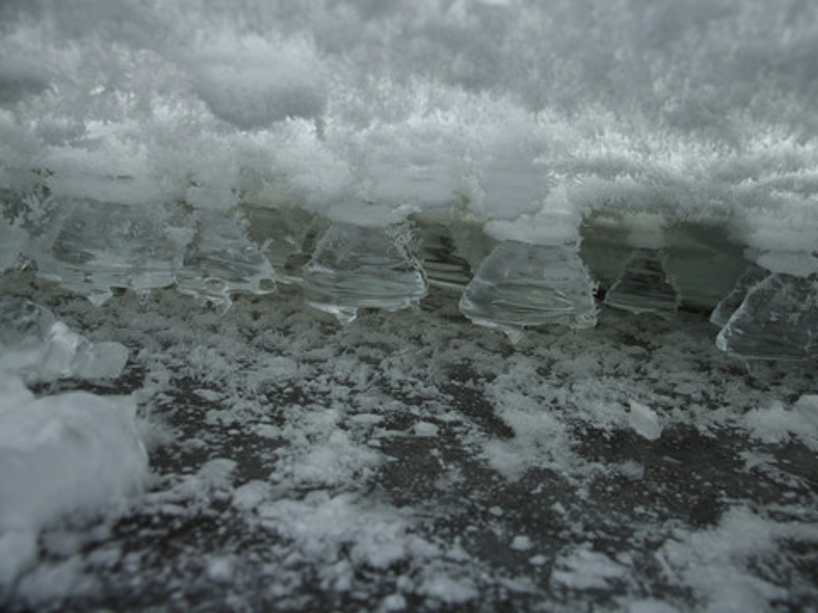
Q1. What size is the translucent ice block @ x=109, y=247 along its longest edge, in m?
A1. 0.072 m

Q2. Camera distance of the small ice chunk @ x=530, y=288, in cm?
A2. 38.1 cm

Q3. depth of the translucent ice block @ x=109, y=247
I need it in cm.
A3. 36.7 cm

